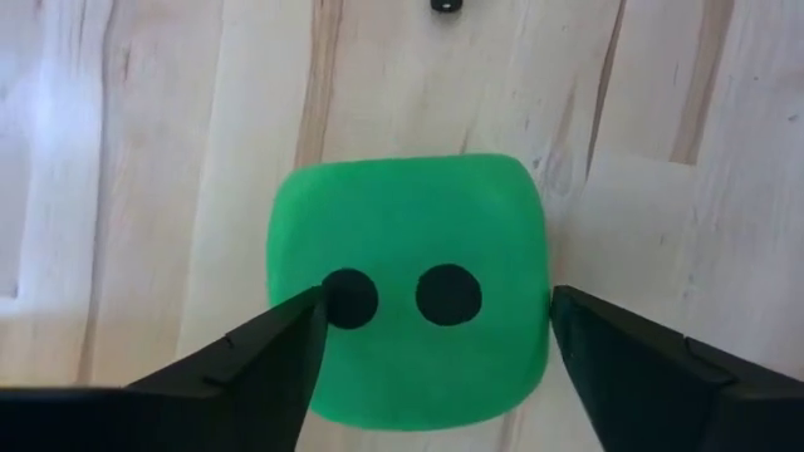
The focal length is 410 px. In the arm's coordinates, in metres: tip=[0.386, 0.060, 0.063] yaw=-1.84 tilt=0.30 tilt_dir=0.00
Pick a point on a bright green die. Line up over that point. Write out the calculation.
Bright green die: at (408, 295)
Where the gripper would land: (443, 300)
Gap right in the picture ≈ -0.009 m
Gap up in the picture ≈ 0.002 m
Picture right, in the arm's axes = (cos(yaw), sin(yaw)) = (cos(-1.84), sin(-1.84)) = (-0.266, -0.964)
Picture up, in the arm's axes = (-sin(yaw), cos(yaw)) = (0.964, -0.266)
Move = gap right × picture right + gap up × picture up = -0.009 × (-0.266, -0.964) + 0.002 × (0.964, -0.266) = (0.004, 0.008) m
New position = tip + move = (0.386, 0.060) + (0.004, 0.008) = (0.390, 0.068) m
Distance to move = √(0.004² + 0.008²) = 0.009 m
Lined up already (within 0.02 m)? 0.009 < 0.02, so yes
